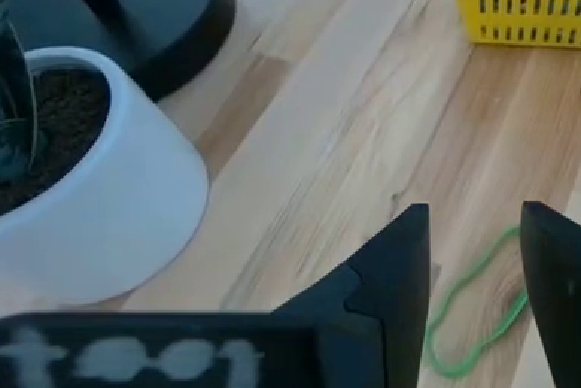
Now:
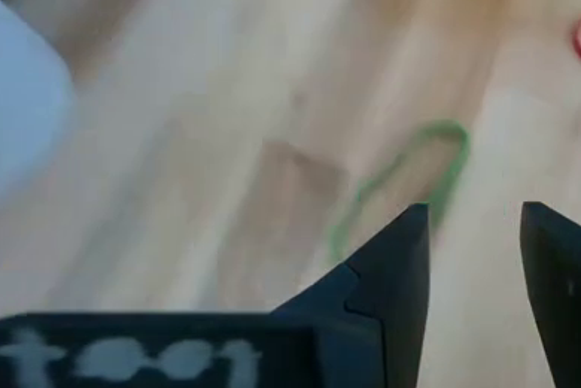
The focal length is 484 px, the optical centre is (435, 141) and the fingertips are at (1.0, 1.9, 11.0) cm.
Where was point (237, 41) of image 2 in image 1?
[342, 143]
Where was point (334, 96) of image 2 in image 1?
[427, 196]
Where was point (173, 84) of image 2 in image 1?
[288, 182]
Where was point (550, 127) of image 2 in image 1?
out of view
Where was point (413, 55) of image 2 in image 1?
[500, 159]
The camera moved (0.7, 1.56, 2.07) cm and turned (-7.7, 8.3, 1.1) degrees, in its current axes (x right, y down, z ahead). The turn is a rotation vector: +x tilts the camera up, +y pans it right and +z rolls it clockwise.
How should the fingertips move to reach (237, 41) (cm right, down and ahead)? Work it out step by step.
Same point in image 1: (342, 143)
Lens distortion: small
Corrected for the turn = (342, 143) rotated by (7.7, -8.3, -1.1) degrees = (265, 79)
Parallax in y = 79 - 41 = 38 px
Pixels from centre = 79 - 141 = -62 px
Depth = (focal length × move down - pixels from centre × move ahead) / parallax = (484 × 1.56 - (-62) × 2.07) / 38 = (755.04 - (-128.34)) / 38 = 883.38 / 38 = 23.2 cm
Right of the camera = (x - centre x) × depth / focal length = (237 - 435) × 23.2 / 484 = -9.5 cm
Down from the camera = (y - centre y) × depth / focal length = (41 - 141) × 23.2 / 484 = -4.8 cm
Offset = (right, down, depth) - fingertips = (-9.5, -4.8, 23.2) - (1.0, 1.9, 11.0) = (-10.5, -6.7, 12.2) cm
Between the fingers? no
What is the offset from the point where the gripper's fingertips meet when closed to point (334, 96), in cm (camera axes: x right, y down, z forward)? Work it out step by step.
Same point in image 1: (427, 196)
Lens distortion: small
Corrected for the turn = (427, 196) rotated by (7.7, -8.3, -1.1) degrees = (357, 132)
Parallax in y = 132 - 96 = 36 px
Pixels from centre = 132 - 141 = -9 px
Depth = (focal length × move down - pixels from centre × move ahead) / parallax = (484 × 1.56 - (-9) × 2.07) / 36 = (755.04 - (-18.63)) / 36 = 773.67 / 36 = 21.5 cm
Right of the camera = (x - centre x) × depth / focal length = (334 - 435) × 21.5 / 484 = -4.5 cm
Down from the camera = (y - centre y) × depth / focal length = (96 - 141) × 21.5 / 484 = -2.0 cm
Offset = (right, down, depth) - fingertips = (-4.5, -2.0, 21.5) - (1.0, 1.9, 11.0) = (-5.5, -3.9, 10.5) cm
Between the fingers? no
